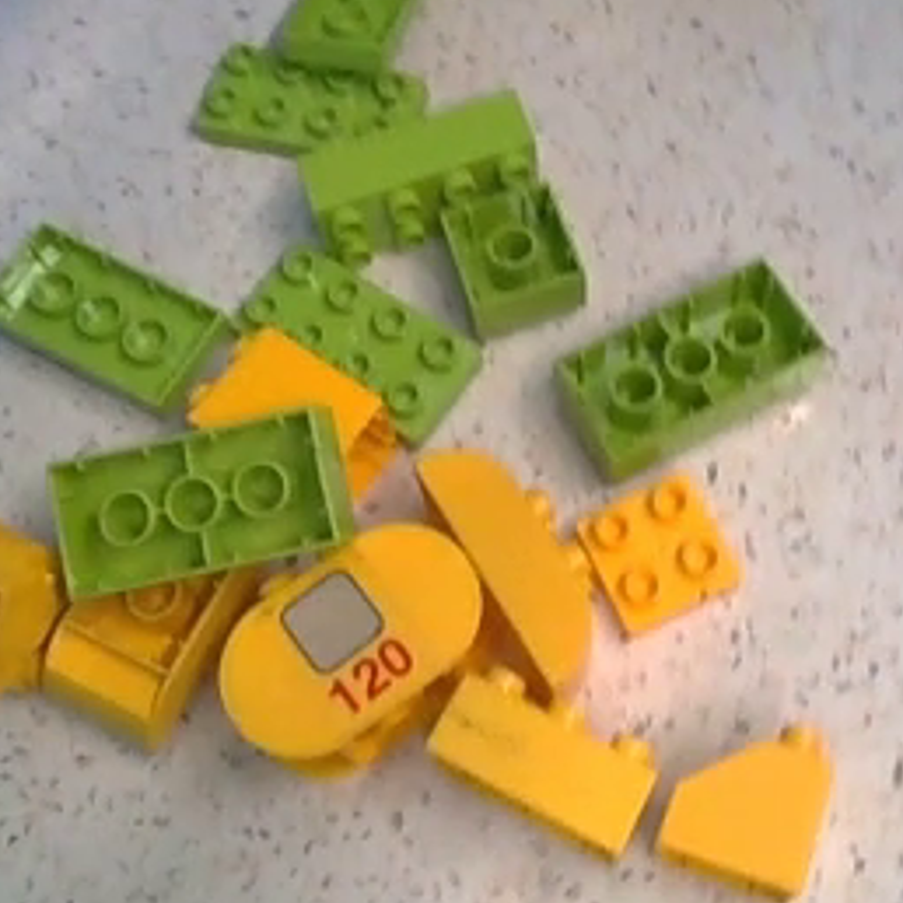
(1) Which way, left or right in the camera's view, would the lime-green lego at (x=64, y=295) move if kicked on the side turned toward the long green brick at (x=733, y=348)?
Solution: Left
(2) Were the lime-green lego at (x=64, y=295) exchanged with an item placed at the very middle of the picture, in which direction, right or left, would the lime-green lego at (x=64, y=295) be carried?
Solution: Right
